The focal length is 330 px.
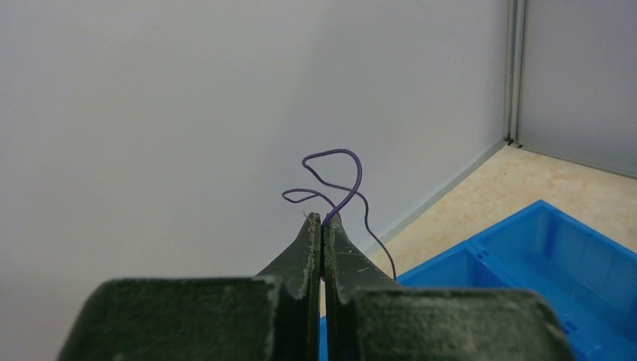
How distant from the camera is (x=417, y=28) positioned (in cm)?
59.3

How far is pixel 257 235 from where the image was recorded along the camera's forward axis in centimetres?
55.6

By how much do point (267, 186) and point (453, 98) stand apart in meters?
0.466

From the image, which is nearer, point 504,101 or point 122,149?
point 122,149

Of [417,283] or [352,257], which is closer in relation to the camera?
[352,257]

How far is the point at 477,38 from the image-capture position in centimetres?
69.5

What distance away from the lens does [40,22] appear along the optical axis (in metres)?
0.319

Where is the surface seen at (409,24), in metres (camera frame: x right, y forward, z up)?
(0.155, 0.580, 0.280)

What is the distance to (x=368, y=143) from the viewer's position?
62.5 cm

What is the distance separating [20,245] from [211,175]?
229mm

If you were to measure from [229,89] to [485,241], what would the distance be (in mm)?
455

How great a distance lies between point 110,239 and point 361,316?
1.608 feet

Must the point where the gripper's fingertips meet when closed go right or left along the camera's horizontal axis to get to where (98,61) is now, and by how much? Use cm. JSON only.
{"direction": "left", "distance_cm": 24.9}

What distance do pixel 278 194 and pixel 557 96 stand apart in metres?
0.698

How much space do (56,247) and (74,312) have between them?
0.334 ft

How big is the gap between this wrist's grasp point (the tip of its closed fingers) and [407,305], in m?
0.117

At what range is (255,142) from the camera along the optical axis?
1.623 ft

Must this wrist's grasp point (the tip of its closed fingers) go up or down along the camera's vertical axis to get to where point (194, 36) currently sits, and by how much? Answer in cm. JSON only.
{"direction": "up", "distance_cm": 19.7}

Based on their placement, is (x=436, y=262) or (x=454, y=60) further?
(x=454, y=60)

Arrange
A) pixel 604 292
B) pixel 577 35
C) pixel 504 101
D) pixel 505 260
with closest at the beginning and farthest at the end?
pixel 604 292, pixel 505 260, pixel 577 35, pixel 504 101

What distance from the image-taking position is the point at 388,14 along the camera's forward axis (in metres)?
0.547

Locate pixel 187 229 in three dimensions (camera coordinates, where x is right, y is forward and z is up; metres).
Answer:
(-0.204, 0.483, -0.073)

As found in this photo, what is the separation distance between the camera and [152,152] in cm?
41.9

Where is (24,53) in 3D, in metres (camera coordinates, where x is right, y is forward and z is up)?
(-0.298, 0.320, 0.126)

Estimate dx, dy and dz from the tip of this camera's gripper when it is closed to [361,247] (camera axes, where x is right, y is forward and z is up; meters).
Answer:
(0.083, 0.567, -0.127)

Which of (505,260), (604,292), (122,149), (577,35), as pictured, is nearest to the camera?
(122,149)

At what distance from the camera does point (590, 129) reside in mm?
735
